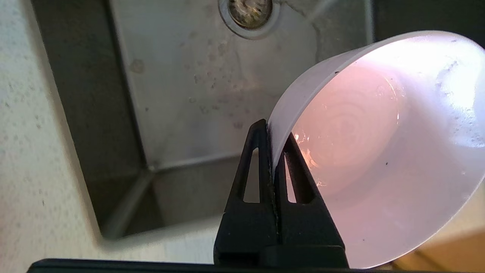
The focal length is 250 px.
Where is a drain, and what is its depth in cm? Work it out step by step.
Position in the image: (250, 11)
Endpoints: (230, 14), (270, 14)
Apparent size = 270 - 230 = 40 px
Actual size ≈ 7.5 cm
Depth = focal length * actual size / apparent size = 250 * 7.5 / 40 = 46.9 cm
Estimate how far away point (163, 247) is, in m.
0.262
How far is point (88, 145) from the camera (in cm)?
27.1
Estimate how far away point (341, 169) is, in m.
0.191
